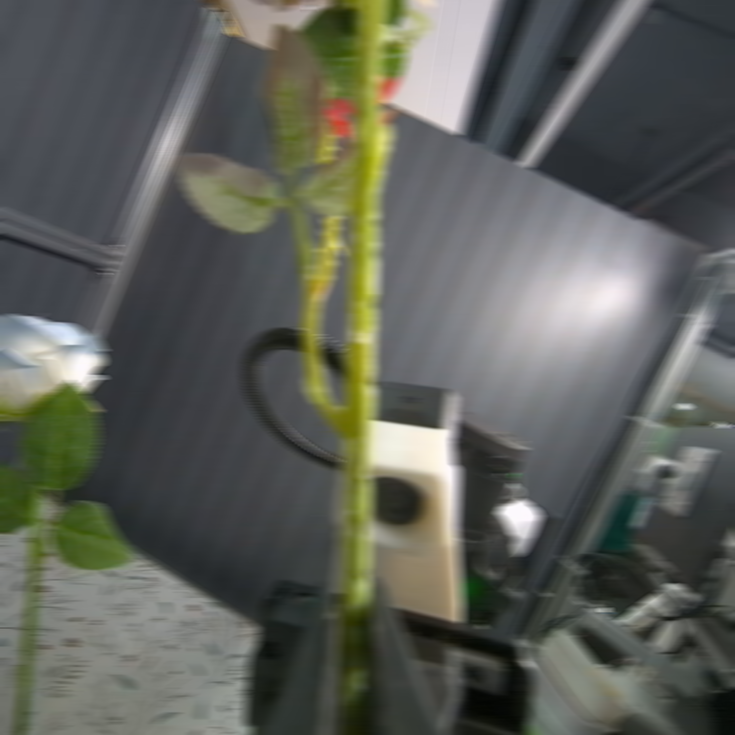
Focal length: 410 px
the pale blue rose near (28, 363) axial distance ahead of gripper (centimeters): 14.5
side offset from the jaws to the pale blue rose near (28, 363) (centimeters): left: 17.4
